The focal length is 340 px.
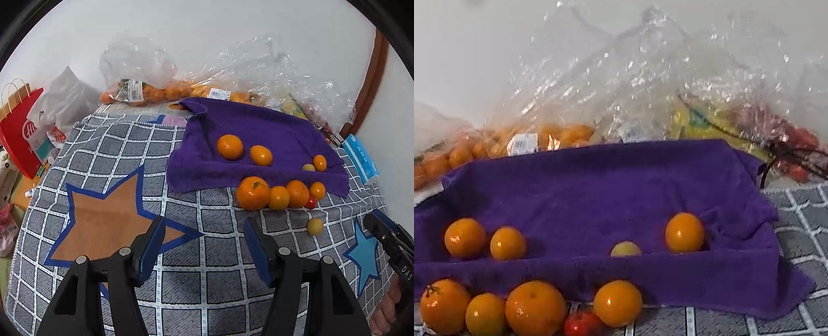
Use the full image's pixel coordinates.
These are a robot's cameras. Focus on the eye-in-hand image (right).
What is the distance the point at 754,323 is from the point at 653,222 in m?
0.140

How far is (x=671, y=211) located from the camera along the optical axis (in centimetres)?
33.0

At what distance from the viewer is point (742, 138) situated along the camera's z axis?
1.344ft

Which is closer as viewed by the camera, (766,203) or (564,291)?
(564,291)

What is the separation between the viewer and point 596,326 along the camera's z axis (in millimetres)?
204

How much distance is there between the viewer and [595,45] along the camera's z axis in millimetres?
470

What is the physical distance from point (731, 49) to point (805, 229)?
7.96 inches

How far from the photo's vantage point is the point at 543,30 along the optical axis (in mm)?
432

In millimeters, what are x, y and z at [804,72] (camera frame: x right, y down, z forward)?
(289, -169, 478)

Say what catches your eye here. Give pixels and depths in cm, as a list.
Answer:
- red tomato (584, 327): 20.2 cm
- purple towel (590, 193): 37.9 cm

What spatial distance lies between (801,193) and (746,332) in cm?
19.8

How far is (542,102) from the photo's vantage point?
483mm

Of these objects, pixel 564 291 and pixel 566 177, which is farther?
pixel 566 177

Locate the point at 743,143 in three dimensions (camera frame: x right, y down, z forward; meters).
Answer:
(0.151, -0.036, 0.410)

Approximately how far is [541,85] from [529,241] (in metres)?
0.256

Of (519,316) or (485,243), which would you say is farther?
(485,243)

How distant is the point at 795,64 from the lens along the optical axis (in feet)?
1.592

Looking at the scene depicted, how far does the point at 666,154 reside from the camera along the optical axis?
1.326 ft
